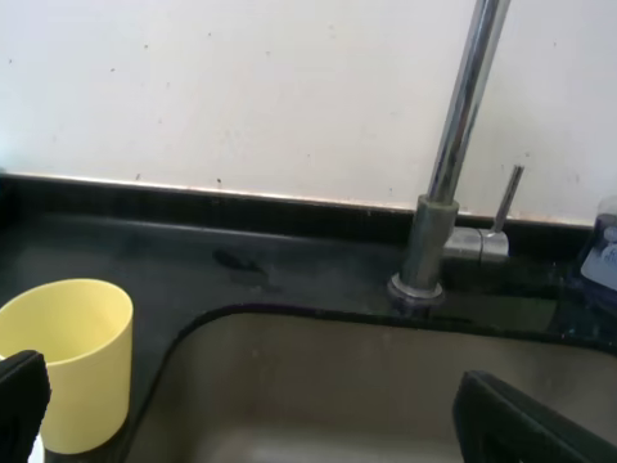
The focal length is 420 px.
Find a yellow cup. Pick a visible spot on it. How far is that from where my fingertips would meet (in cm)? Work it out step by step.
Where the fingertips would meet: pixel (253, 385), depth ≈ 9.7 cm
Yellow cup: pixel (66, 320), depth ≈ 27.9 cm
Ahead = object depth - fingertip depth = 27.9 - 9.7 = 18.2 cm
Right of the fingertips ≈ -12.4 cm
Down from the fingertips ≈ 2.2 cm
Distance = √(ahead² + right² + down²) = √(18.2² + (-12.4)² + 2.2²) = 22.1 cm
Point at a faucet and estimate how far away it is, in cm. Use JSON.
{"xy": [437, 242], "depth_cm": 38.5}
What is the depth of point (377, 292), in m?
0.421
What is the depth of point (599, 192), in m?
0.467
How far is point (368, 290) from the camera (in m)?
0.425
